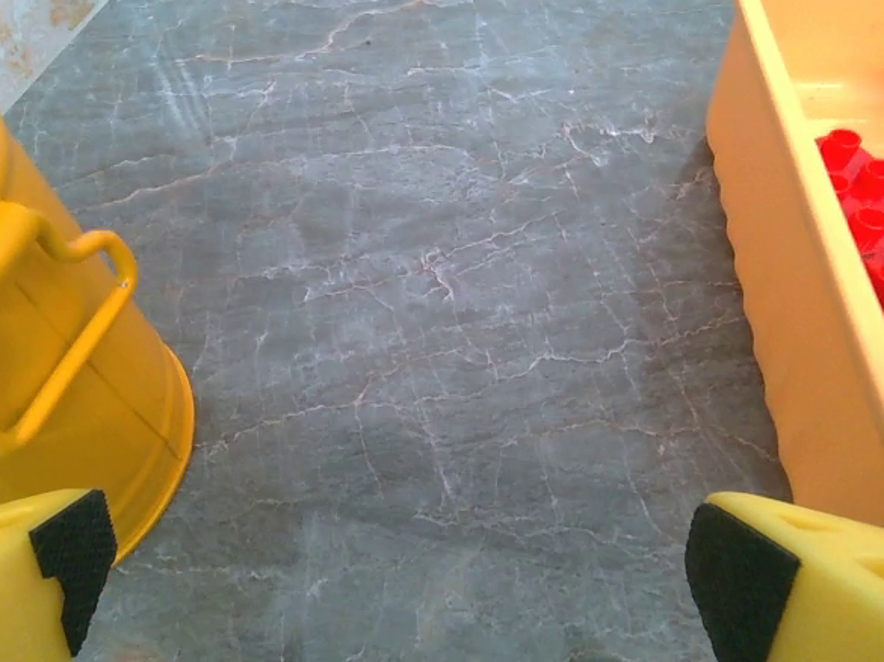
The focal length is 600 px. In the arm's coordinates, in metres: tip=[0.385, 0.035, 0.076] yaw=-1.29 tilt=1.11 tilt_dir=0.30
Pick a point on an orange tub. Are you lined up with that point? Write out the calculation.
Orange tub: pixel (794, 284)
Spot straight below the gripper: (415, 605)
Gap right in the image: about 0.096 m
Gap up in the image: about 0.063 m
Image right, in the arm's axes = (cos(yaw), sin(yaw)) = (cos(-1.29), sin(-1.29)) = (0.277, -0.961)
Image up, in the arm's axes = (-sin(yaw), cos(yaw)) = (0.961, 0.277)
Move = gap right * image right + gap up * image up = 0.096 * (0.277, -0.961) + 0.063 * (0.961, 0.277) = (0.087, -0.075) m
New position = tip + move = (0.385, 0.035) + (0.087, -0.075) = (0.472, -0.040) m
Distance to move = sqrt(0.087^2 + (-0.075)^2) = 0.115 m
Lined up (within 0.02 m)? 0.115 >= 0.02, so no
